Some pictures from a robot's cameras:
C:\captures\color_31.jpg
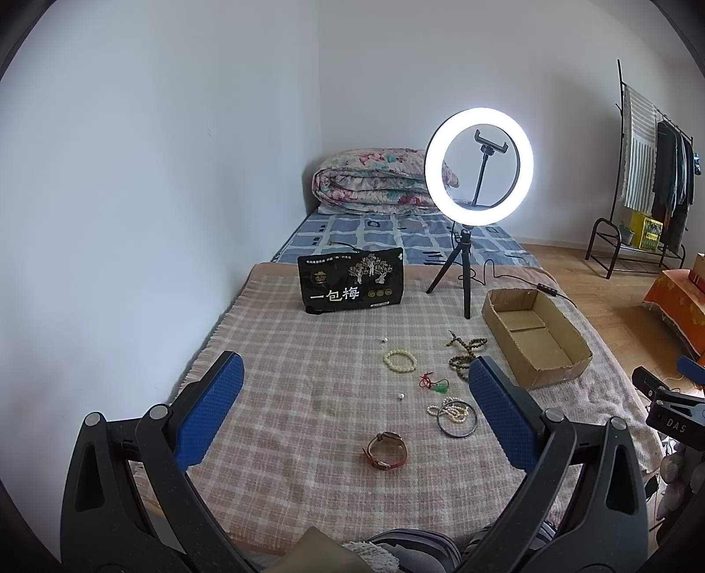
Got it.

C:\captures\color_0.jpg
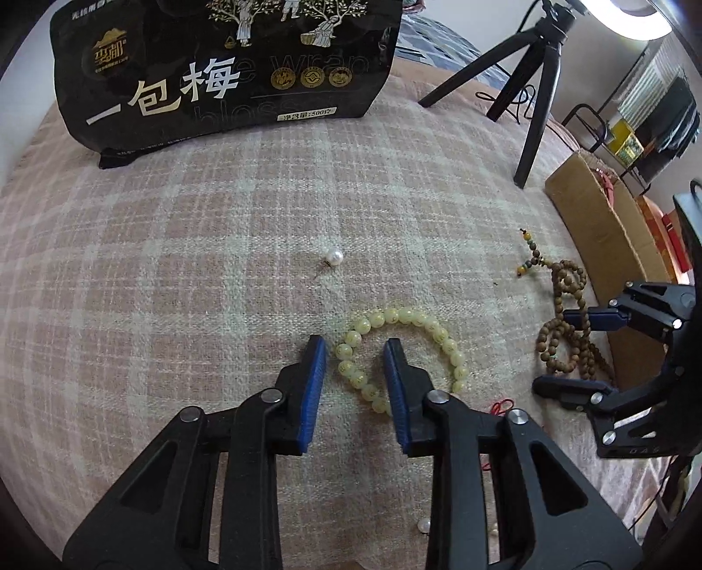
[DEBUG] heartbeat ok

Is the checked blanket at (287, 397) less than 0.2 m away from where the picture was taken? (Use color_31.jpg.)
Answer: no
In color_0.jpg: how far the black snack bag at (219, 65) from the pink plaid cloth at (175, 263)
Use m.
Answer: 0.12 m
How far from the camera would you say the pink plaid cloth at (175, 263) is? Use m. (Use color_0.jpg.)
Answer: 0.11 m
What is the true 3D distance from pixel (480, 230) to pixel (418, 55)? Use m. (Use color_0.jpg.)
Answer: 0.44 m
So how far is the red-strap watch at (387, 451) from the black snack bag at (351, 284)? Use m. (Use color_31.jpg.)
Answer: 0.37 m
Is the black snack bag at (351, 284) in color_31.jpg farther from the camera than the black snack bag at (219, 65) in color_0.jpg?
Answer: yes
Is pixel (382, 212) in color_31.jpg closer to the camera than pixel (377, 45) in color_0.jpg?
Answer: no
